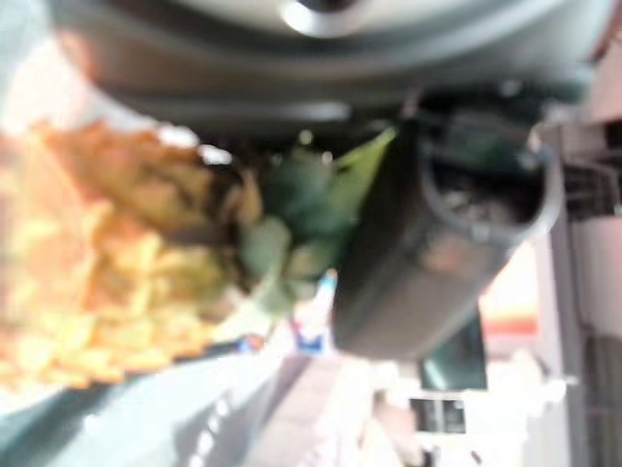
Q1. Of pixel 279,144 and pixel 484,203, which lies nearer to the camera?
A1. Pixel 484,203

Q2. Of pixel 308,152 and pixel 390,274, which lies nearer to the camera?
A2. Pixel 390,274

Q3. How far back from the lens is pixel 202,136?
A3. 2.9in

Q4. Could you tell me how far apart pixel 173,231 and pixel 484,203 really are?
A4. 3.2in

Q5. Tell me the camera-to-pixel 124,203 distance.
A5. 3.4in

